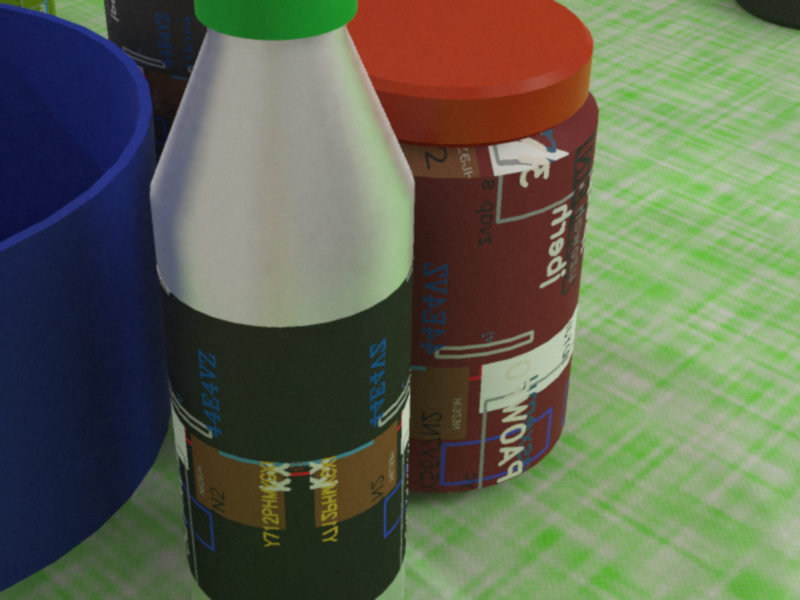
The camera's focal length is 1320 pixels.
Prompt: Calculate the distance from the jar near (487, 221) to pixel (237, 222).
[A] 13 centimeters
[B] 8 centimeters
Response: B

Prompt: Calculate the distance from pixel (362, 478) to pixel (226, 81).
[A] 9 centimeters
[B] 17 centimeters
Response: A

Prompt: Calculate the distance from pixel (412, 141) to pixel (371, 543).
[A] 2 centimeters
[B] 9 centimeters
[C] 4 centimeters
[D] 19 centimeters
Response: B

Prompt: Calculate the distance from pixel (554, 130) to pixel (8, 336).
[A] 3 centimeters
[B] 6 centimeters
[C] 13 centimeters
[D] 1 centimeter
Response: C

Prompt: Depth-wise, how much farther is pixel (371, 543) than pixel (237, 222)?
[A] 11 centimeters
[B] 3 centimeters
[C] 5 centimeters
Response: C

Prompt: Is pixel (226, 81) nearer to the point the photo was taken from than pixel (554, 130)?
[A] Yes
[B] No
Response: A

